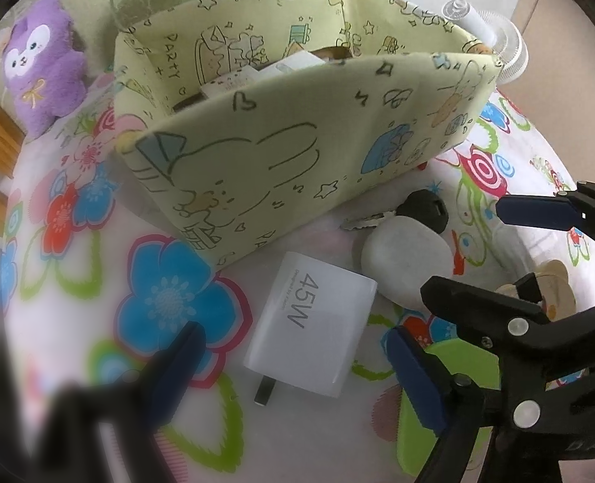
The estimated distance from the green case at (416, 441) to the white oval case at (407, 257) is 10.4 cm.
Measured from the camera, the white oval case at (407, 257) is 12.1 cm away.
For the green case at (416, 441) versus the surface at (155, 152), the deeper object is the green case at (416, 441).
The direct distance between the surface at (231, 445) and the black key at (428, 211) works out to 18.1 cm.
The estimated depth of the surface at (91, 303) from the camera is 12.2 cm.
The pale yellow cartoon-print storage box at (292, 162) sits 8.0 cm from the camera.
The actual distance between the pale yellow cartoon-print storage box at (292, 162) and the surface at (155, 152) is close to 4.4 cm.
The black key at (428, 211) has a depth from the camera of 14.6 cm.
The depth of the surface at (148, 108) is 6.3 cm.
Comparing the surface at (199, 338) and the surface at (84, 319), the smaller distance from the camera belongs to the surface at (199, 338).
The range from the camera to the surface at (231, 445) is 9.9 cm.
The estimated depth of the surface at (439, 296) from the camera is 8.5 cm.
